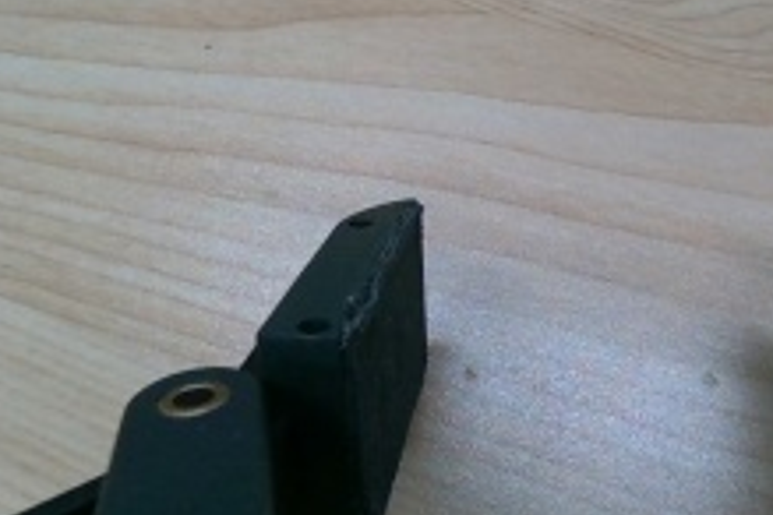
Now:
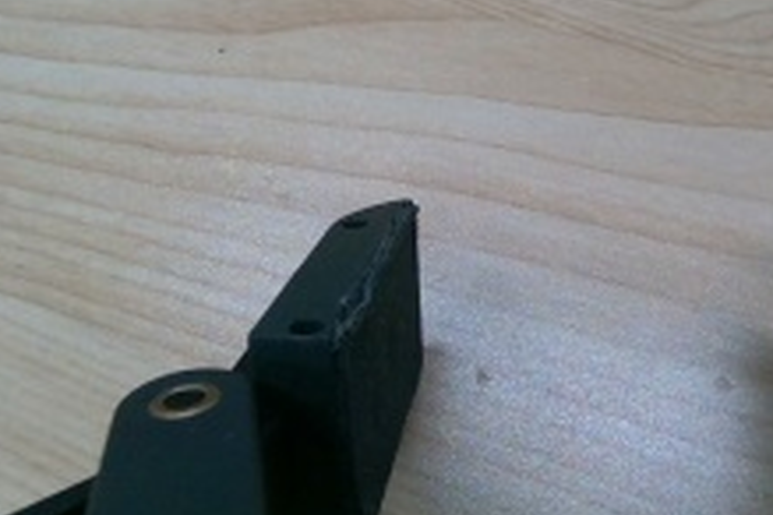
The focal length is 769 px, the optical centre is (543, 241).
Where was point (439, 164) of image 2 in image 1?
[427, 160]
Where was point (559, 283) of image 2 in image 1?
[546, 280]
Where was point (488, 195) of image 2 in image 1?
[476, 192]
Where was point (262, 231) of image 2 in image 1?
[250, 229]
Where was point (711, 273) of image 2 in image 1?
[698, 269]
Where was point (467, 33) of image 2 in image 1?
[455, 28]
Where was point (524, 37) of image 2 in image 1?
[511, 32]
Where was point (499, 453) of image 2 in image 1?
[487, 450]
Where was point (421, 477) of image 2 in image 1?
[409, 475]
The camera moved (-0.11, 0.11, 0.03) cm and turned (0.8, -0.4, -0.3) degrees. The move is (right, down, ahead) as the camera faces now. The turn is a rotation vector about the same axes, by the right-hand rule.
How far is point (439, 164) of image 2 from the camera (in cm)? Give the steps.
In image 1: (427, 160)
Lens distortion: small
Corrected for the turn = (427, 160) rotated by (-0.8, 0.4, 0.3) degrees = (433, 170)
Disparity in x = 433 − 439 = -6 px, too small to triangulate
Estimated depth ≈ 13.1 cm
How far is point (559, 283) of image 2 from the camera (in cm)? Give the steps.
In image 1: (546, 280)
Lens distortion: small
Corrected for the turn = (546, 280) rotated by (-0.8, 0.4, 0.3) degrees = (551, 291)
Disparity in x = 551 − 559 = -8 px, too small to triangulate
Estimated depth ≈ 11.8 cm
